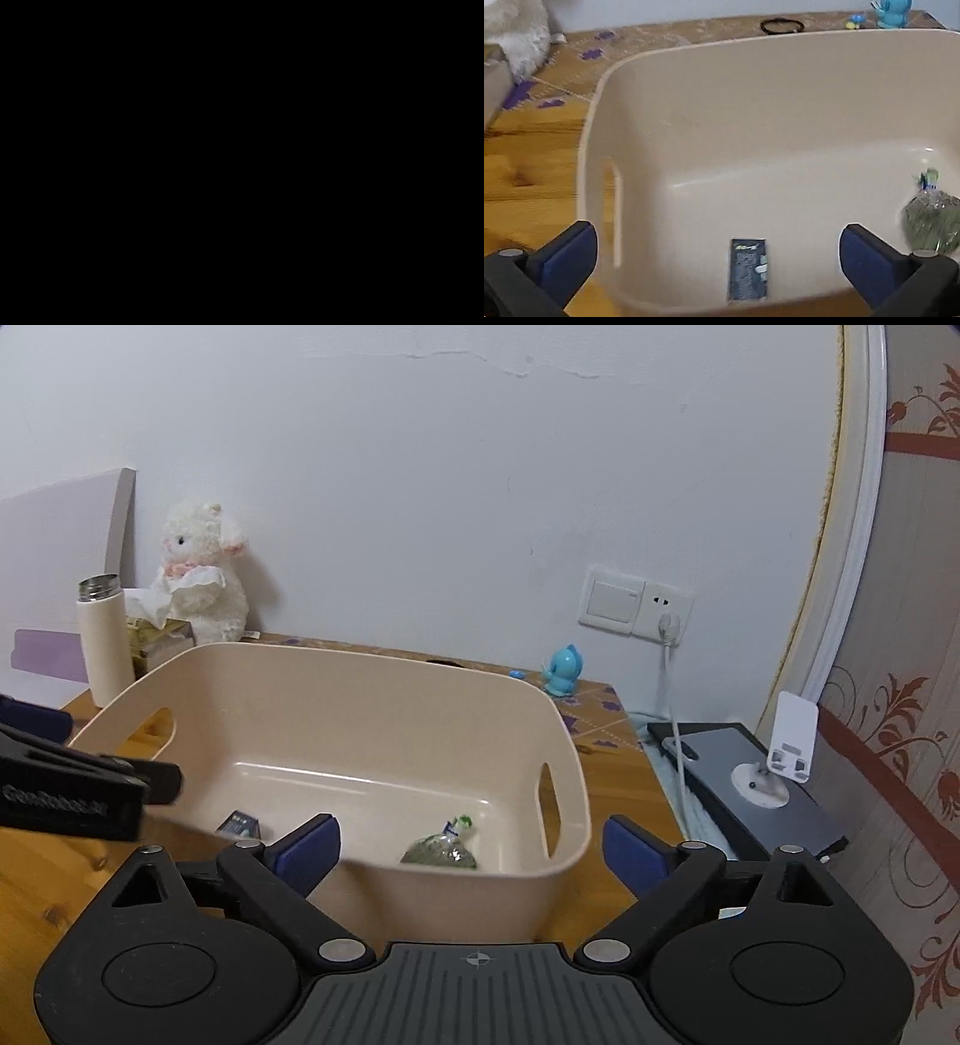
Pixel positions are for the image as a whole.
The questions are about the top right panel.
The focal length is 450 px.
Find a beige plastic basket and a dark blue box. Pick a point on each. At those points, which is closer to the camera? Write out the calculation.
Beige plastic basket: at (840, 42), depth ≈ 33.1 cm
Dark blue box: at (748, 269), depth ≈ 28.6 cm
Compare the depths: 28.6 < 33.1
Answer: dark blue box
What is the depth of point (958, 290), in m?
0.08
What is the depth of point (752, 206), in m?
0.35
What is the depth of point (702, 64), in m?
0.32
